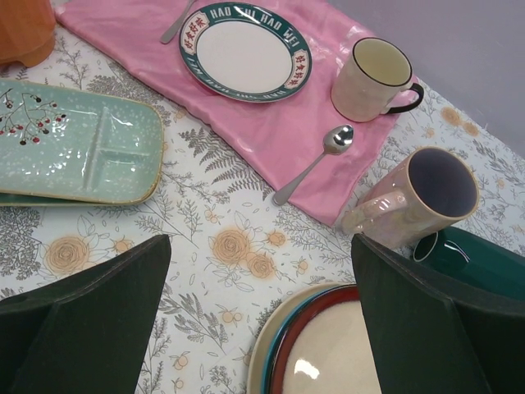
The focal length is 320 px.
If this picture were projected onto a translucent screen, which side would the dark green mug located at column 476, row 258 be on for someone watching from behind it: left or right?
left
Which way does the dark green mug located at column 476, row 258 travel if it's shoved outward, away from the photo's middle, left or right?
right
Would pulling the pink mug located at column 414, row 198 to the left bring it closer to the centre of the photo?
yes
